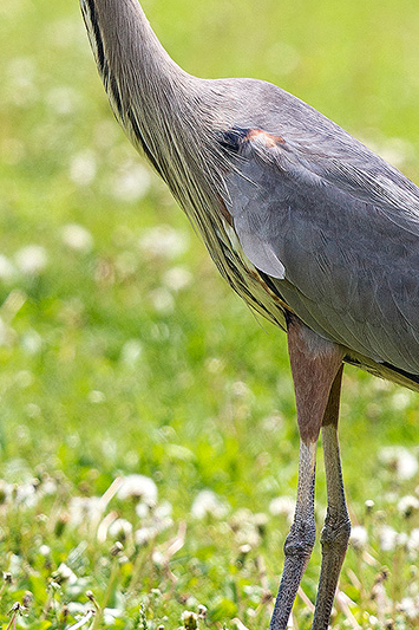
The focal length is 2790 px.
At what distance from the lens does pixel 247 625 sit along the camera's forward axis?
9.21 meters

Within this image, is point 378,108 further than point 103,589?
Yes

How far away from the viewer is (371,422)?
1236cm

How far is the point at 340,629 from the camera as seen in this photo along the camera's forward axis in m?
9.37

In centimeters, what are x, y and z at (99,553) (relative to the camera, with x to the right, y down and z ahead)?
(-38, 82, 966)

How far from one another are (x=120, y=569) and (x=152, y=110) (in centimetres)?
163

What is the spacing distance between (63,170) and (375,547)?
6139 millimetres

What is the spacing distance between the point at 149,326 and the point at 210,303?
1.81ft

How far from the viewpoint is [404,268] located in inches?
334

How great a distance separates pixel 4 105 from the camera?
1690 centimetres

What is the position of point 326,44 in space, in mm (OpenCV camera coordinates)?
(873, -2017, 20750)

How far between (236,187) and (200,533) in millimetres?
2114

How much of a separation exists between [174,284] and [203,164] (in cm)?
490

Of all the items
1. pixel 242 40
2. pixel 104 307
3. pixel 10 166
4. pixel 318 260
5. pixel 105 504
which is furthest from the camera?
pixel 242 40

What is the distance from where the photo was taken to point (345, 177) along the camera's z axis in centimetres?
857

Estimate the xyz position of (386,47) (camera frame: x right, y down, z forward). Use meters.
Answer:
(1.34, -2.01, 20.98)

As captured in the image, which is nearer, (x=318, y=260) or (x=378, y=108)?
(x=318, y=260)

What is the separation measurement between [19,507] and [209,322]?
12.4 ft

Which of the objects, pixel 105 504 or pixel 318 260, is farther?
pixel 105 504

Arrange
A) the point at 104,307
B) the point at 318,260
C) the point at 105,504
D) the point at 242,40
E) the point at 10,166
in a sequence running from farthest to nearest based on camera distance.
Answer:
the point at 242,40
the point at 10,166
the point at 104,307
the point at 105,504
the point at 318,260

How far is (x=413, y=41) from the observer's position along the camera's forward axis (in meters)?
21.3

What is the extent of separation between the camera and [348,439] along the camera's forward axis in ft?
39.7

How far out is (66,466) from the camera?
1073 centimetres
